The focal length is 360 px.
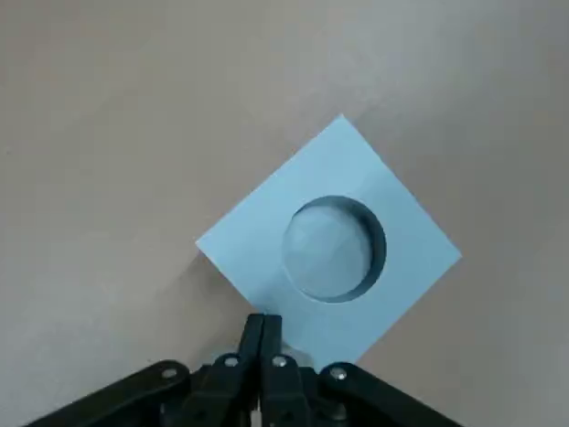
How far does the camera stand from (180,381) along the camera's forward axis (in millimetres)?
103

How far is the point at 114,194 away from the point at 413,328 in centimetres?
22.6

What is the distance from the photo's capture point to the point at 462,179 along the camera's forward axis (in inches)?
10.23

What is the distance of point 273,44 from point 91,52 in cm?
12.0

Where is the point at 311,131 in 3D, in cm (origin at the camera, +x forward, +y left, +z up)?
(24.8, -1.9, 5.7)

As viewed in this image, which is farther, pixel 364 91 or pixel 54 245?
pixel 364 91

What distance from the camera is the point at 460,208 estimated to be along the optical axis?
0.851ft

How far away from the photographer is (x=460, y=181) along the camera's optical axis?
260 mm

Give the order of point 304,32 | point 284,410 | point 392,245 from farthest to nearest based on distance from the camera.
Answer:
point 304,32
point 392,245
point 284,410

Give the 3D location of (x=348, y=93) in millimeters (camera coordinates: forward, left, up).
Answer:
(252, -46, 85)

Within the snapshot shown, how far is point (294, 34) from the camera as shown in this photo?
0.248m

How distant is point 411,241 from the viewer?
168mm

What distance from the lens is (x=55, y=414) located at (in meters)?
0.085

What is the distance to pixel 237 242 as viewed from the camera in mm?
158

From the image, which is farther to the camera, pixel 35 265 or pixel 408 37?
pixel 408 37

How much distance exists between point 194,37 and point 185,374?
0.216m

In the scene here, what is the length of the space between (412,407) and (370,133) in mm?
199

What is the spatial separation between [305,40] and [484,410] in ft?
0.979

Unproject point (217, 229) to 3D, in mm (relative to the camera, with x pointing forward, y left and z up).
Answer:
(156, 29, -7)

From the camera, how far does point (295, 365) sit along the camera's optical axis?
107 mm

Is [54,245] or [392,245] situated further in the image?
[54,245]

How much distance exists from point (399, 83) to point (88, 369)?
0.946ft

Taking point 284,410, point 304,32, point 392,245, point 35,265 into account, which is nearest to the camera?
point 284,410
